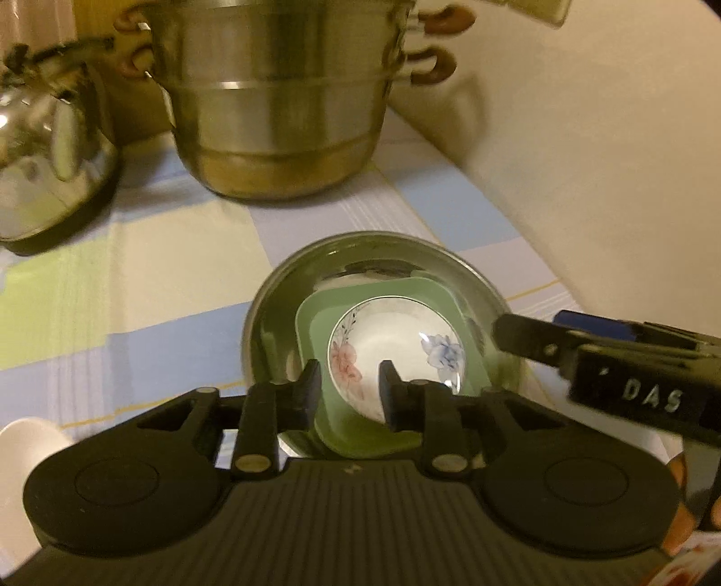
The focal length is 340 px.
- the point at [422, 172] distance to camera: 43 centimetres
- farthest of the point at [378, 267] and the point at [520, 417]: the point at [378, 267]
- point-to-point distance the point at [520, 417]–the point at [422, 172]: 40 centimetres
